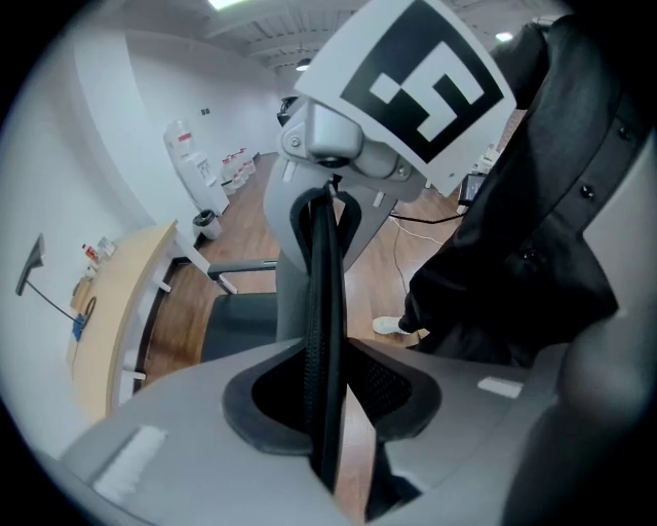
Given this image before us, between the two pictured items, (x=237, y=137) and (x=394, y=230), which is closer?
(x=394, y=230)

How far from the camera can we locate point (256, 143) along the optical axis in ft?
10.95

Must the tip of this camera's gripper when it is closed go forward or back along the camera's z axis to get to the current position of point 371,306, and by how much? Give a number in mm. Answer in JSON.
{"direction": "forward", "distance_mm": 970}

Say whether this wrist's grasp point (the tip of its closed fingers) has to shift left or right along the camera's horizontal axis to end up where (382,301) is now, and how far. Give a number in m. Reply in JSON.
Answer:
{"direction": "right", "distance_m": 0.401}

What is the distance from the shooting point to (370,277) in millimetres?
1217

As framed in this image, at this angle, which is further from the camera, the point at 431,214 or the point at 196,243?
the point at 431,214

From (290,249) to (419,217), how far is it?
1.99 meters

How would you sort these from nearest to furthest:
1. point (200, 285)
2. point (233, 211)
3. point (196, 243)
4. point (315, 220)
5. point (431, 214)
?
point (315, 220)
point (200, 285)
point (196, 243)
point (431, 214)
point (233, 211)

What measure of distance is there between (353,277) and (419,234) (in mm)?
911

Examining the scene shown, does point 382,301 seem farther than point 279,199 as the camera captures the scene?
Yes

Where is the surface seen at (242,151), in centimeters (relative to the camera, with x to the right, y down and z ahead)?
(-167.0, -217.5, 242.1)

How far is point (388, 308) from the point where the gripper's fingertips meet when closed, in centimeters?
108.7

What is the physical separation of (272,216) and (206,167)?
237.3 centimetres

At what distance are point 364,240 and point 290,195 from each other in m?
0.07

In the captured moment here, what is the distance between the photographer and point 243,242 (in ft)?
5.09

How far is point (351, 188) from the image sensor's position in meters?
0.10

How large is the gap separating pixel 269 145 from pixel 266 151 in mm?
205

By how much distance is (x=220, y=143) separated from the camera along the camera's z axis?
199.1 centimetres

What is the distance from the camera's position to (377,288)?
1163 mm

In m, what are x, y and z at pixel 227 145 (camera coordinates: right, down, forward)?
(-1.904, -2.216, 2.199)

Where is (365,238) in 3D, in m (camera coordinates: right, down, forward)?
(0.031, -0.019, 0.122)

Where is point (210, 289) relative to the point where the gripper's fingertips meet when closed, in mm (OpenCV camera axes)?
(-1071, 196, 1088)

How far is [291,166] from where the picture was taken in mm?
82

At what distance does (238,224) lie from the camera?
5.758ft

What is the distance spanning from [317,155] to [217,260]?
178.9cm

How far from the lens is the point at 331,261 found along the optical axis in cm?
10.9

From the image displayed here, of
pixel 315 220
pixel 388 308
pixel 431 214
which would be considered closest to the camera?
pixel 315 220
